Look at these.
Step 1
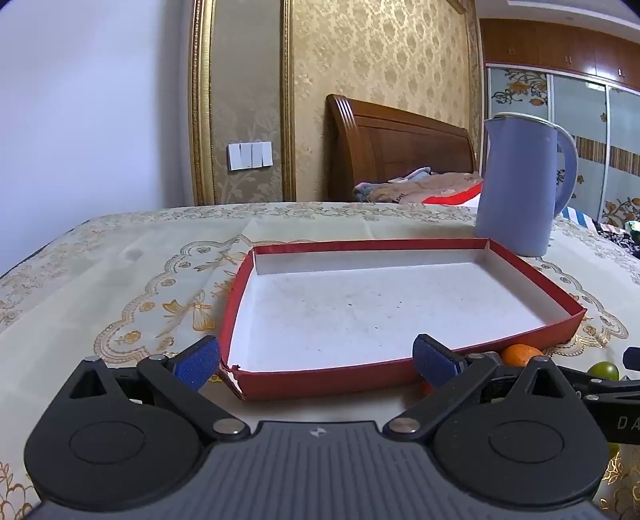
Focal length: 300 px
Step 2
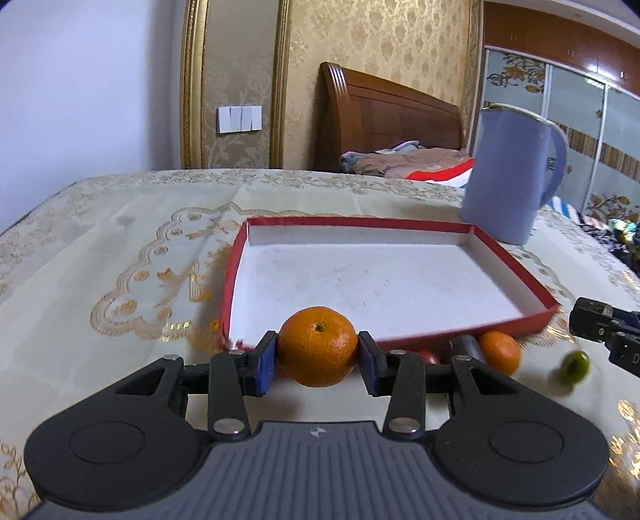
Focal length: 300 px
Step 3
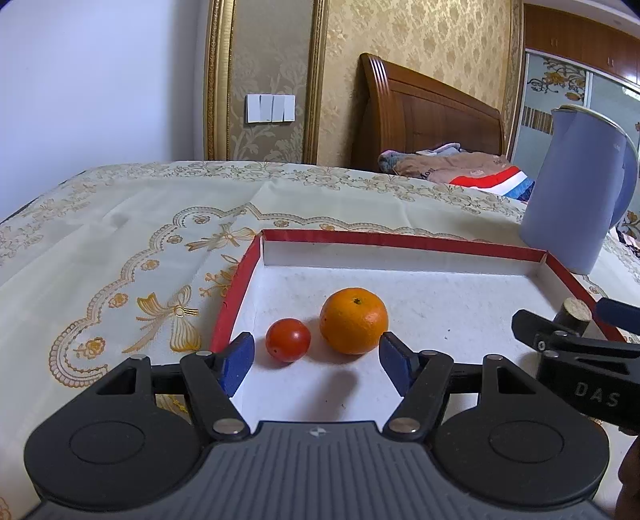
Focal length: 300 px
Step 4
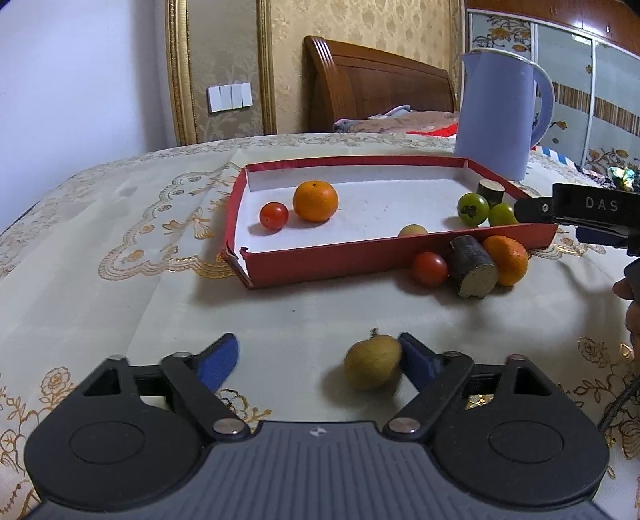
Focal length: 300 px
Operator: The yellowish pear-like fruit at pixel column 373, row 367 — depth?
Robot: It's 5 inches away.
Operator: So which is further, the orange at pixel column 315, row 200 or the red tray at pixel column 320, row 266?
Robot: The orange is the farther one.
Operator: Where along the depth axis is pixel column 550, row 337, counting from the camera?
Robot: 6 inches, roughly.
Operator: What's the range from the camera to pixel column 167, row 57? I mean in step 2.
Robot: 27 inches, roughly.
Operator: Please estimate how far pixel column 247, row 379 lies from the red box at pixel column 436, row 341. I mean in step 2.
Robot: Straight line: 6 inches.
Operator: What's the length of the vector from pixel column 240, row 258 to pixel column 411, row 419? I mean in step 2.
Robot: 10 inches or so.
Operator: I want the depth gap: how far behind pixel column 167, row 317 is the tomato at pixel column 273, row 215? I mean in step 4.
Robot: I'd say 3 inches.
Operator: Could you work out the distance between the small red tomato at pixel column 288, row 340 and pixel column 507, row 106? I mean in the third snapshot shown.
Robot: ~120 inches
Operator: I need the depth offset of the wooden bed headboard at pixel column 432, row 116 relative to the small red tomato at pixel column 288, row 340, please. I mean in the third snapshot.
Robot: 44 inches more distance.
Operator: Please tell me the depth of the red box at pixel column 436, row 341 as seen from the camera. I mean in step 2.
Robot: Approximately 8 inches.
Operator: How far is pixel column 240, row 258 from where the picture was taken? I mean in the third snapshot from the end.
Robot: Somewhere near 11 inches.
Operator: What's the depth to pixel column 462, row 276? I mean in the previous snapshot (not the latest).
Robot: Around 11 inches.
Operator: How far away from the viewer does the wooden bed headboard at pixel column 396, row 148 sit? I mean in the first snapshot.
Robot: 58 inches or so.
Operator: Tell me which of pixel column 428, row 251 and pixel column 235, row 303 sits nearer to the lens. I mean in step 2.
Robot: Pixel column 235, row 303 sits closer.
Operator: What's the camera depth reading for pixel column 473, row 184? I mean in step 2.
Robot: I'd estimate 18 inches.
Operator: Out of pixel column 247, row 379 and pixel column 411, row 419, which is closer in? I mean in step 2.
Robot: It looks like pixel column 411, row 419 is nearer.
